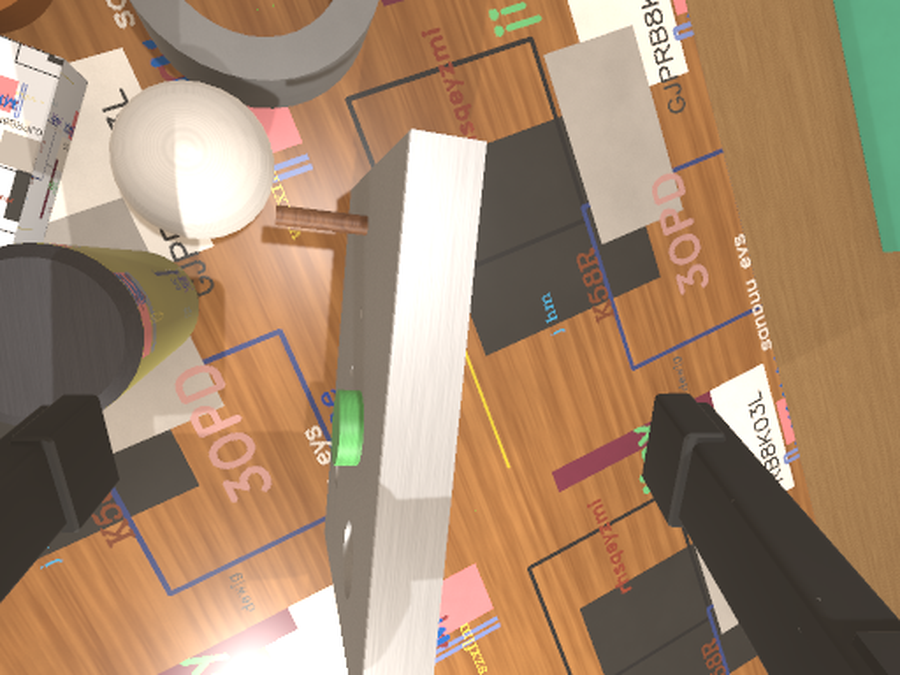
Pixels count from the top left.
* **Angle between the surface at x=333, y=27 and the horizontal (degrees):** 0
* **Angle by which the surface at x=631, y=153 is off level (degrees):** 0
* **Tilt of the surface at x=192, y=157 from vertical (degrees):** 82
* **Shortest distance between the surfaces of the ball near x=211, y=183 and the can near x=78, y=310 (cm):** 1.3
